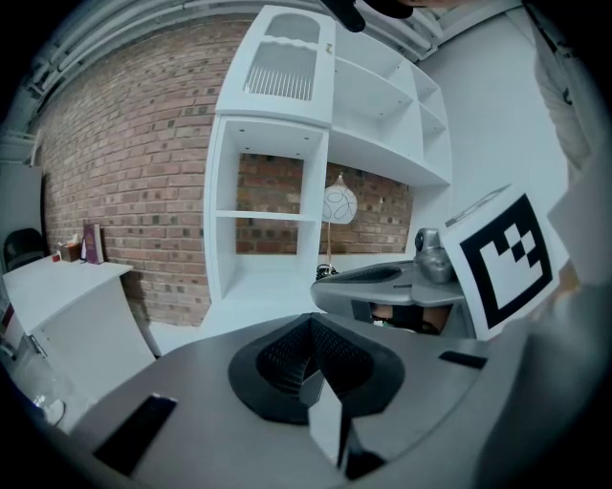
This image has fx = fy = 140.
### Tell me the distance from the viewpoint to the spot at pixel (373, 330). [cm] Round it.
Approximately 7 centimeters

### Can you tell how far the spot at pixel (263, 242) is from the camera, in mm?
Approximately 646 millimeters

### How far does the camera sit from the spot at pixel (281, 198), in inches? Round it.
Approximately 25 inches

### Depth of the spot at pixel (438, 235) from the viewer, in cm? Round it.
Approximately 10 centimeters

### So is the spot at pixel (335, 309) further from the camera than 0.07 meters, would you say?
Yes

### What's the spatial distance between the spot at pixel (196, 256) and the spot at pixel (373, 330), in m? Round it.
Approximately 0.75 meters

